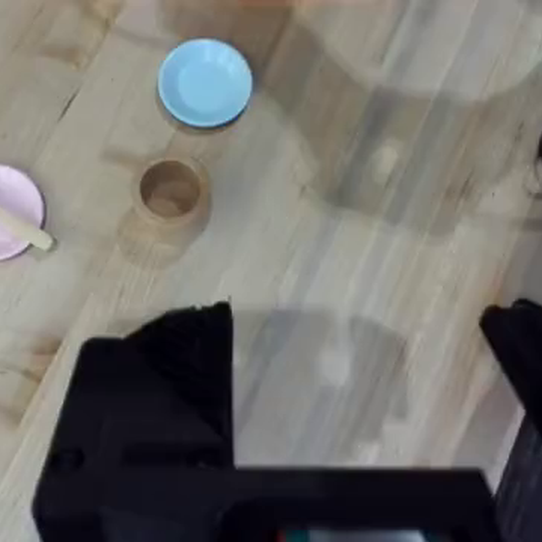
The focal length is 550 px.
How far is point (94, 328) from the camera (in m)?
0.43
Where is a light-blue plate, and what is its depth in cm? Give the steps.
Position in the image: (205, 73)
Edge pixels: (158, 83), (252, 83)
Size in pixels = 252 - 158 = 94 px
Physical size: about 7.8 cm
Depth = focal length * physical size / size in pixels = 550 * 7.8 / 94 = 45.6 cm
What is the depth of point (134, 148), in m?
0.46
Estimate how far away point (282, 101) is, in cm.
47.3
